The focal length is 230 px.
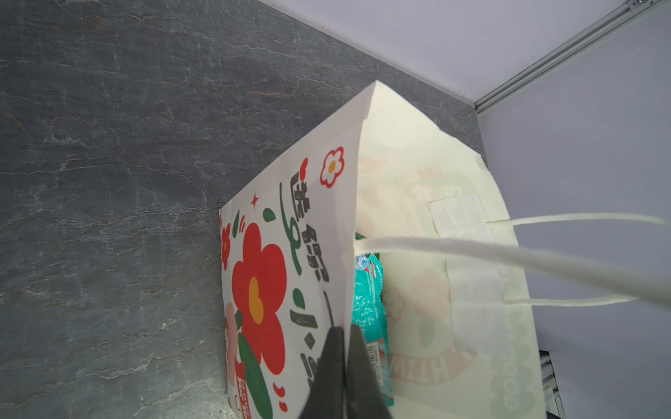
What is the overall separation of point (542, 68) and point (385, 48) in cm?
46.6

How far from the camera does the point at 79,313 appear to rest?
23.4 cm

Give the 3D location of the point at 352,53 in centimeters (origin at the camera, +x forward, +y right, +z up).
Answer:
(53.4, 2.9, 32.2)

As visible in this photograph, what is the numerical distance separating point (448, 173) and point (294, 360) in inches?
6.29

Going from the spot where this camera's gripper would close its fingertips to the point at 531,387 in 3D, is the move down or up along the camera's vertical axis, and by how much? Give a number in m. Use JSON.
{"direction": "down", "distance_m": 0.072}

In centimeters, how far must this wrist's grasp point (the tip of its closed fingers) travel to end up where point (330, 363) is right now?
2.2

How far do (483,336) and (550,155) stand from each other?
0.70 metres

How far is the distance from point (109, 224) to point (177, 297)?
105 millimetres

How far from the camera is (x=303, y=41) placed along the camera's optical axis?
18.47 inches

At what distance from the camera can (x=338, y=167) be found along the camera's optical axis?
10.0 centimetres

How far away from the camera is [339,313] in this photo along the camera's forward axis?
9.3 centimetres

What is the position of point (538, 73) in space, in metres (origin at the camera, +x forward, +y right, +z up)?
(0.678, 0.570, 0.357)

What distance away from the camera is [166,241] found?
28.2 centimetres

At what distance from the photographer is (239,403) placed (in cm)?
22.4

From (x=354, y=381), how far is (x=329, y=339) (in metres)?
0.02

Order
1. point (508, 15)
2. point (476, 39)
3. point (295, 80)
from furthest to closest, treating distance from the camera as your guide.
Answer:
1. point (476, 39)
2. point (508, 15)
3. point (295, 80)

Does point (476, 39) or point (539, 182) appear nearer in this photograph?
point (476, 39)

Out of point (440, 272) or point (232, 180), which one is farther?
point (232, 180)

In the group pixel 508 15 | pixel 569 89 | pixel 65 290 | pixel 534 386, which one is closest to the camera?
pixel 534 386

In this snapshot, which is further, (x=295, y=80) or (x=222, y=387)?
(x=295, y=80)

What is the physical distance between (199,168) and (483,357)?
366mm

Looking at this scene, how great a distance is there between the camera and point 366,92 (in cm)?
10.4

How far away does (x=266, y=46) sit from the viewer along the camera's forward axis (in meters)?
0.42

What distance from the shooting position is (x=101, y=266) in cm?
24.9

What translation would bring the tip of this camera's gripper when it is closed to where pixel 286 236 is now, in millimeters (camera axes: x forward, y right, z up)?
(47, -31, 34)

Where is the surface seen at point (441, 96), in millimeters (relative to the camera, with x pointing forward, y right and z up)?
(687, 296, 299)

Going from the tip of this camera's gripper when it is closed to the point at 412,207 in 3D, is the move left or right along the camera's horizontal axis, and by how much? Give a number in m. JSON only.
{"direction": "right", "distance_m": 0.067}
